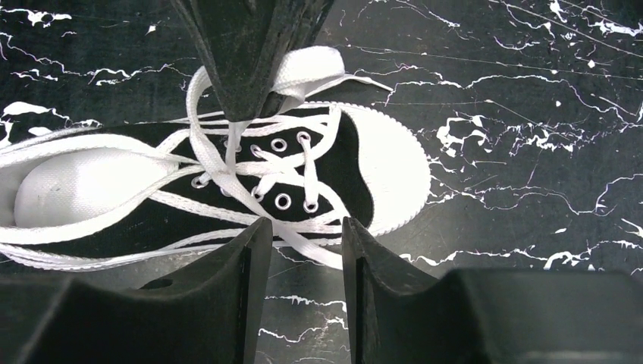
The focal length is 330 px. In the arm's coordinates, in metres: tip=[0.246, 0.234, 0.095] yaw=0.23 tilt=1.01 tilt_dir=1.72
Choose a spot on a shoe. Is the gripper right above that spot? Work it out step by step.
Shoe: pixel (126, 193)
Going straight down, the gripper lands at: (300, 224)
Error right in the image ≈ -0.087 m
Error up in the image ≈ 0.016 m
Image right, in the arm's axes = (cos(yaw), sin(yaw)) = (cos(0.23), sin(0.23)) = (0.974, 0.228)
Image up, in the arm's axes = (-sin(yaw), cos(yaw)) = (-0.228, 0.974)
Move = error right * image right + error up * image up = -0.087 * (0.974, 0.228) + 0.016 * (-0.228, 0.974) = (-0.088, -0.004) m
Target = tip + move = (0.246, 0.234) + (-0.088, -0.004) = (0.158, 0.230) m
Distance to move = sqrt((-0.088)^2 + (-0.004)^2) = 0.088 m
Lined up (within 0.02 m)? 0.088 >= 0.02, so no
